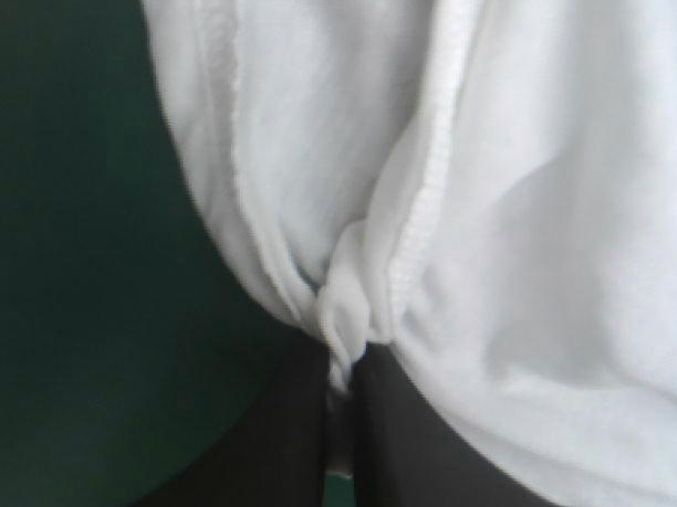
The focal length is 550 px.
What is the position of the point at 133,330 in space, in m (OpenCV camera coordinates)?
(-0.044, 0.016, 0.118)

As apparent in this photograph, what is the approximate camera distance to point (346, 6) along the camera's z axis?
9.6 cm

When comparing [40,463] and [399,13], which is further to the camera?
[40,463]

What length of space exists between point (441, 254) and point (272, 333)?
0.130 feet

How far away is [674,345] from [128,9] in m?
0.121

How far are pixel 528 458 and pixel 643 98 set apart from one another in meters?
0.081

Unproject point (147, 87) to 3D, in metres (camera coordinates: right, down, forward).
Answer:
(-0.035, -0.030, 0.099)

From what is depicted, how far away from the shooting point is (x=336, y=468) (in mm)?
116

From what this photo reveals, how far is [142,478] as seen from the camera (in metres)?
0.133

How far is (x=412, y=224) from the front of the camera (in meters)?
0.107

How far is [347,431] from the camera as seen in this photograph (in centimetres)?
11.1

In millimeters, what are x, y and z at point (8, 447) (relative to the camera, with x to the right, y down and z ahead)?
(-77, 45, 130)

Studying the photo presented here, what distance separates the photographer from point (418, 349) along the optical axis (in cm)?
11.7

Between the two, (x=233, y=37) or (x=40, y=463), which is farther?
(x=40, y=463)

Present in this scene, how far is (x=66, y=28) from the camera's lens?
9.5cm

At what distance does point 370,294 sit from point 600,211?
4.7 cm

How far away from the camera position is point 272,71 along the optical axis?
0.101 m

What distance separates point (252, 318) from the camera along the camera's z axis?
4.60 inches

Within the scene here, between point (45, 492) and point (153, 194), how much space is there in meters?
0.082

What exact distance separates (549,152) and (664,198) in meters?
0.022
